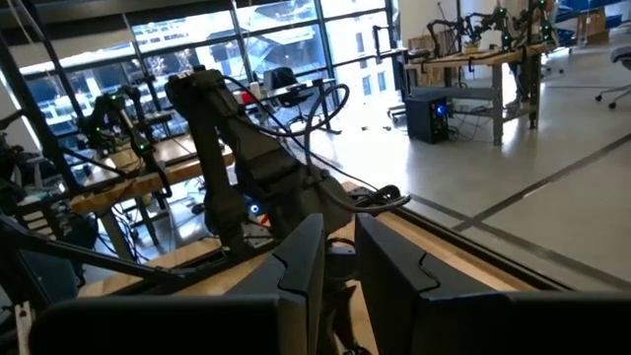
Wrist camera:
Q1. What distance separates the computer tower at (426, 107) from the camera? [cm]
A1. 345 centimetres

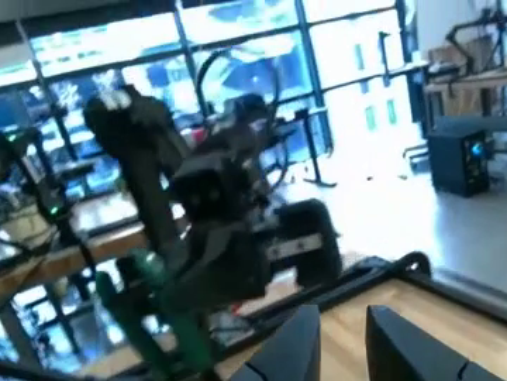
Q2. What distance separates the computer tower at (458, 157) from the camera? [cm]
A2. 350 centimetres

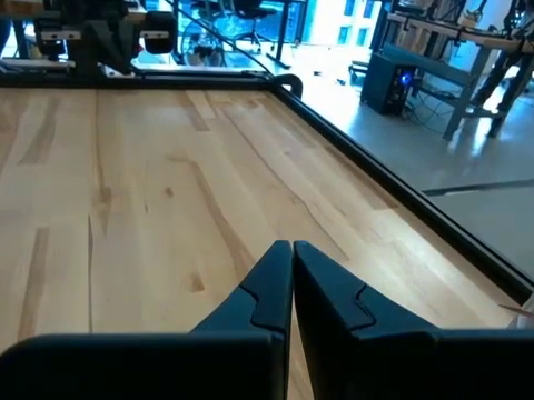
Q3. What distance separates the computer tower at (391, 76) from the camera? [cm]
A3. 332 centimetres

